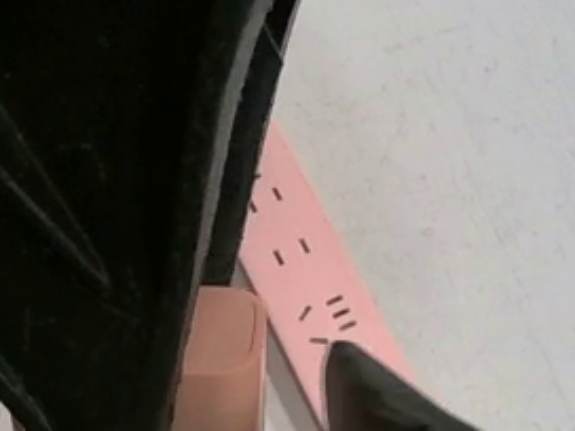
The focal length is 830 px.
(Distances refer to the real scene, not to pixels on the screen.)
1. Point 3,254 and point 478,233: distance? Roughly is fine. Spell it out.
thirty-eight centimetres
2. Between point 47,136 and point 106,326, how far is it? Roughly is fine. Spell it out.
three centimetres
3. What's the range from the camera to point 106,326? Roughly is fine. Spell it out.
eleven centimetres
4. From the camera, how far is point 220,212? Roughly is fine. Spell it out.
fourteen centimetres
